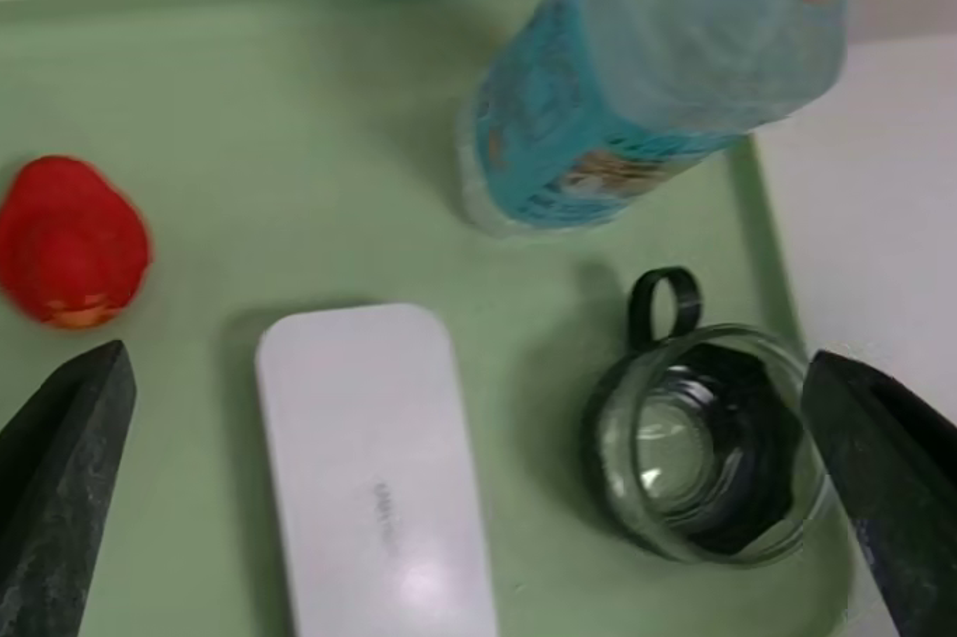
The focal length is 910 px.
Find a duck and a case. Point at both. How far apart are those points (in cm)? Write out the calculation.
Duck: pixel (66, 244), depth ~ 24.4 cm
Case: pixel (379, 521), depth ~ 26.7 cm
Difference in the image plane ~ 11.5 cm
Depth difference = 26.7 - 24.4 = 2.3 cm
Straight-line distance = sqrt(difference in the image plane**2 + depth difference**2) = sqrt(11.5**2 + 2.3**2) = 11.7 cm
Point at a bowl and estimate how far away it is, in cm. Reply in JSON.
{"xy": [708, 445], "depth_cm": 32.7}
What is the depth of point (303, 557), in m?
0.261
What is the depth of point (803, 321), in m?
0.350
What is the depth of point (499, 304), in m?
0.318
